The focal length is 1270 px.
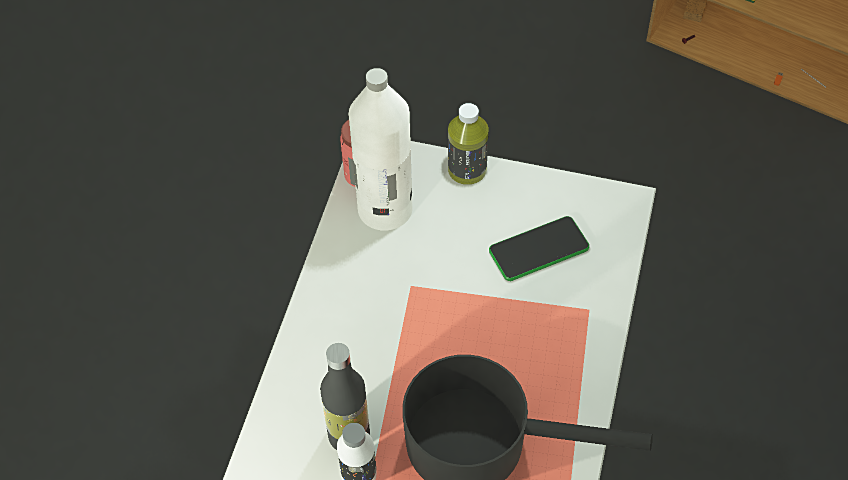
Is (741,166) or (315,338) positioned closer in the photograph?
(315,338)

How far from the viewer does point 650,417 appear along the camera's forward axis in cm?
276.2

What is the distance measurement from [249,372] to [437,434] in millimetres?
1127

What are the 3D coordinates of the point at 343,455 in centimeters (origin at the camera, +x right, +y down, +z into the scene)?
(-10.7, 28.5, 167.6)

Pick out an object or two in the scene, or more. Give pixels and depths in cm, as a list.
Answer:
- phone (538, 248): 196.6 cm

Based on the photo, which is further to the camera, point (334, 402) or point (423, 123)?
point (423, 123)

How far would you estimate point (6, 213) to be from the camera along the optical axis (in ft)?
10.18

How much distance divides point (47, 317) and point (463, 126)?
1.39 m

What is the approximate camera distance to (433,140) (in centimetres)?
321.6

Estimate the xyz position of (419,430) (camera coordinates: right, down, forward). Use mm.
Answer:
(-6, 270, 1795)

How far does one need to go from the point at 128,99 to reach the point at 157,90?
7.8cm

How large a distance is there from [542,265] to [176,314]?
124.6 cm

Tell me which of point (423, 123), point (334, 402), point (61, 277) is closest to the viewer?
point (334, 402)

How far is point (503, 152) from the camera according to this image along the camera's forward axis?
10.468ft

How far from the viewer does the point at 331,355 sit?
1.61 meters

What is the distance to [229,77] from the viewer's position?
3.35 metres

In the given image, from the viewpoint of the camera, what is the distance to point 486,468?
5.507ft

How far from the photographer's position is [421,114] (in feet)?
10.71
